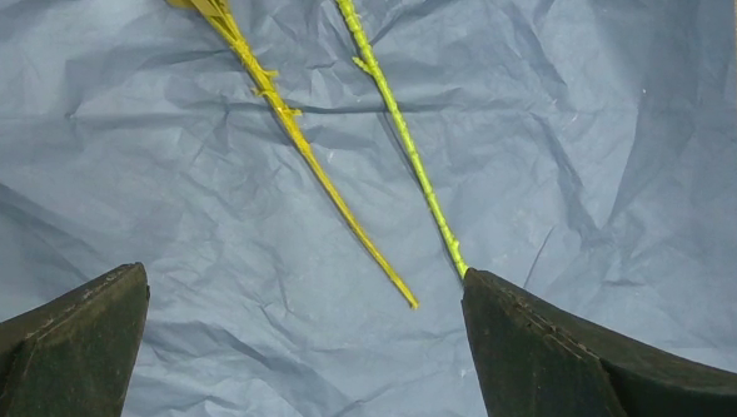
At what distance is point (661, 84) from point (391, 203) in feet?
0.661

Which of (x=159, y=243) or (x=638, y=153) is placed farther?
(x=638, y=153)

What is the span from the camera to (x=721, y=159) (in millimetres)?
396

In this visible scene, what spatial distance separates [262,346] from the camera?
30.4 centimetres

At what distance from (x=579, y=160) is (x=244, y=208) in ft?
0.712

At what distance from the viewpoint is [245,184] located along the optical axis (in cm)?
29.6

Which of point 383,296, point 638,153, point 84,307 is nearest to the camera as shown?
point 84,307

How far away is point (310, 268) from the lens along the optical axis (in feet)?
1.026

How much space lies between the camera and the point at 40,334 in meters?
0.088

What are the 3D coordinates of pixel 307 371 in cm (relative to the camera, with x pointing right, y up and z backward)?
(-3.7, -9.5, -31.5)

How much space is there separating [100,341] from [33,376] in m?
0.028

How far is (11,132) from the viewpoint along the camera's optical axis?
256 millimetres

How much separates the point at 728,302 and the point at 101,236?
410 millimetres

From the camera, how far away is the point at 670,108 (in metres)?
0.379

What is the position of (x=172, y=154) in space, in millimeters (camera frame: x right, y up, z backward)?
(-106, 29, -282)

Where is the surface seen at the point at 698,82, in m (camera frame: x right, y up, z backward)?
(0.221, 0.085, -0.386)

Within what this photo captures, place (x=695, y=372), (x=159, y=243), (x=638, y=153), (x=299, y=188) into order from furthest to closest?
(x=638, y=153) → (x=299, y=188) → (x=159, y=243) → (x=695, y=372)

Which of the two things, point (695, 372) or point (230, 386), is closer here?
point (695, 372)

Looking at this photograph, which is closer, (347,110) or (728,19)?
(347,110)

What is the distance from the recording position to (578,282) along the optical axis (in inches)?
14.59

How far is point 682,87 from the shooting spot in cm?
38.2

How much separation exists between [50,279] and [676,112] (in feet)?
1.313

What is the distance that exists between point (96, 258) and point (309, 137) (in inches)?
5.22
